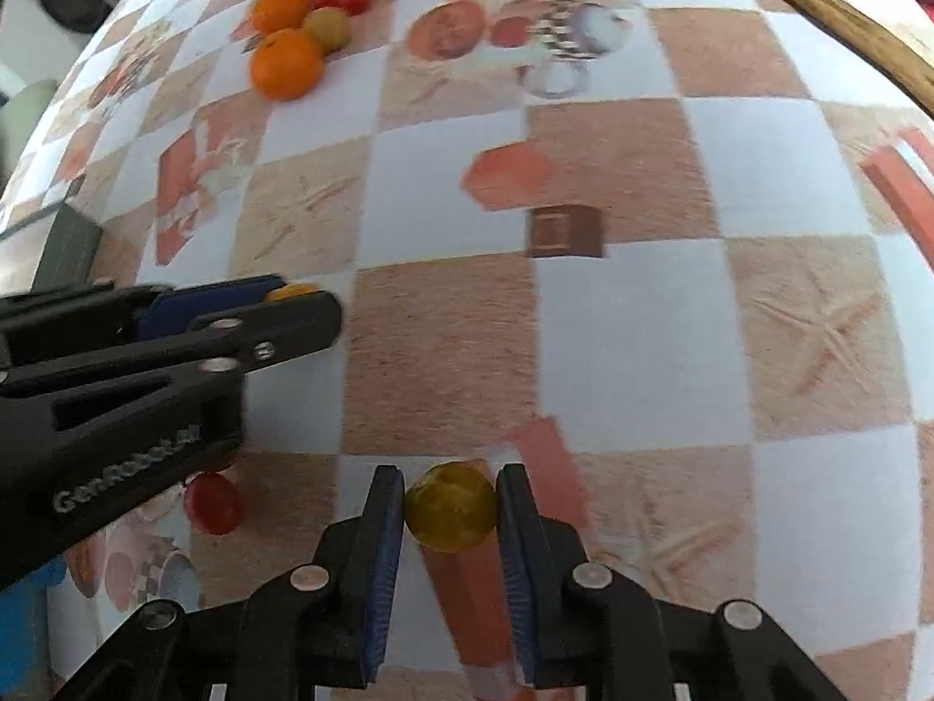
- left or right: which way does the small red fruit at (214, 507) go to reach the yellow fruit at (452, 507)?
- Right
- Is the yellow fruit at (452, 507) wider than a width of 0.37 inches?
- Yes
